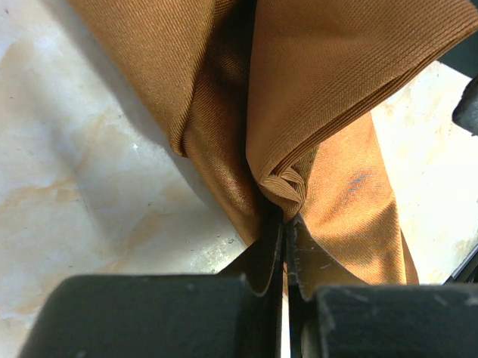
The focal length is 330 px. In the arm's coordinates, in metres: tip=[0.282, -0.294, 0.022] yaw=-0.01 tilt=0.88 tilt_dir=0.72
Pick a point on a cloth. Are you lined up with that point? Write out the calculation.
Cloth: at (258, 72)
Spot straight below the gripper: (275, 213)
Error right in the picture: about -0.024 m
Error up in the picture: about 0.064 m
Picture right, in the arm's axes = (cos(yaw), sin(yaw)) = (cos(-0.01), sin(-0.01)) = (1.000, -0.010)
Picture up, in the arm's axes = (-sin(yaw), cos(yaw)) = (0.010, 1.000)
Move = error right * picture right + error up * picture up = -0.024 * (1.000, -0.010) + 0.064 * (0.010, 1.000) = (-0.023, 0.064) m
Goal = tip + move = (0.282, -0.294) + (-0.023, 0.064) = (0.259, -0.230) m
Length of the move = sqrt((-0.023)^2 + 0.064^2) = 0.068 m
Lined up (within 0.02 m)? 0.068 >= 0.02, so no
